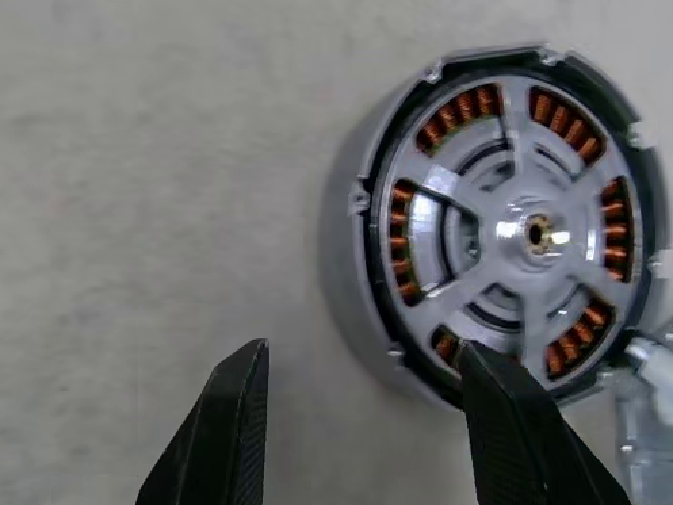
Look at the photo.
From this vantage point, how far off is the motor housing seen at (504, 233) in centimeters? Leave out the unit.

12.7

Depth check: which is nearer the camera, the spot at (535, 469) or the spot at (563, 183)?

spot at (535, 469)

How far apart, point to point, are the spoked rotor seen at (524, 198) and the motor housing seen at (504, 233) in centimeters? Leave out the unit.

1.0

